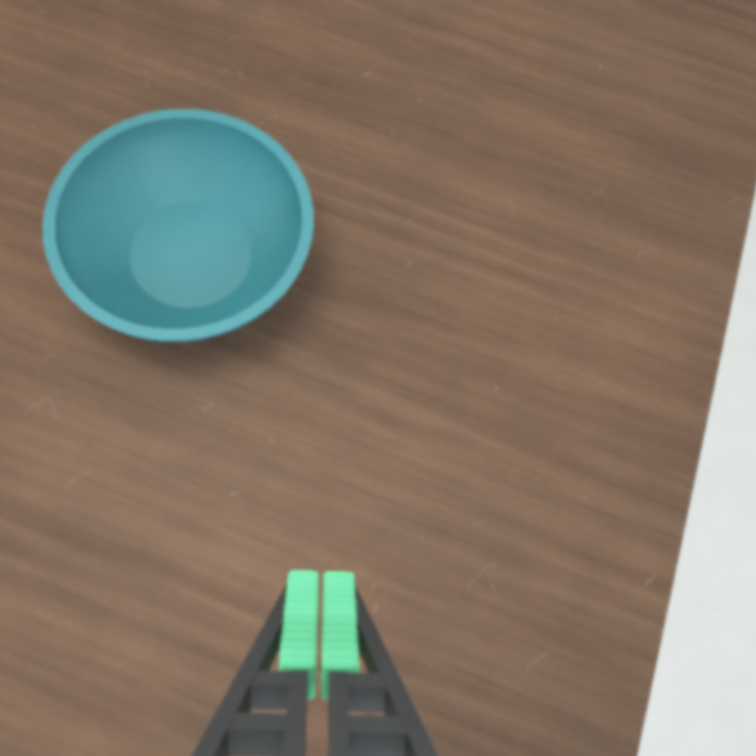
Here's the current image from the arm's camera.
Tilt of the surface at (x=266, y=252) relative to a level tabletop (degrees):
40
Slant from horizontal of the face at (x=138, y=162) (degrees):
49
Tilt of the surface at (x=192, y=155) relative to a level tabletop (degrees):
47
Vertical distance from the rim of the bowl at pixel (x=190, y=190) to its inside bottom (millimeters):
26
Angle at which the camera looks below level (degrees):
68
